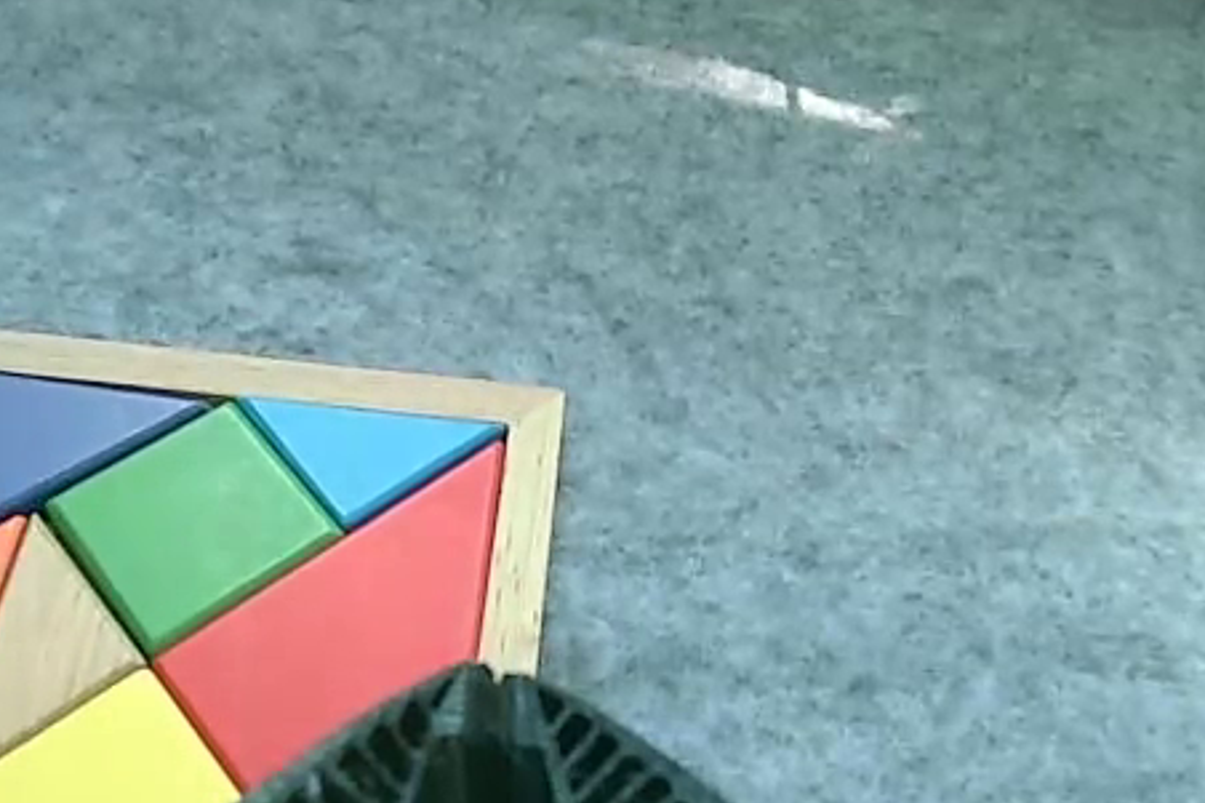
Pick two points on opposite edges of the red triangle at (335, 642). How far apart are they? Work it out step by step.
Actual size ≈ 5.2 cm
Endpoints: (201, 728), (489, 545)
Apparent size = sqrt((489 - 201)^2 + (728 - 545)^2) = 341 px
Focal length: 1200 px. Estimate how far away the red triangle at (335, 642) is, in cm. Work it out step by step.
Depth = focal length * actual size / apparent size = 1200 * 5.2 / 341 = 18.3 cm
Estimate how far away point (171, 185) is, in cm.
25.2
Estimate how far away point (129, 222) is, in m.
0.245
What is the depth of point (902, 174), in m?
0.268
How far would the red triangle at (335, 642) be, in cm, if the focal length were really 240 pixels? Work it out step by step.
Depth = focal length * actual size / apparent size = 240 * 5.2 / 341 = 3.7 cm
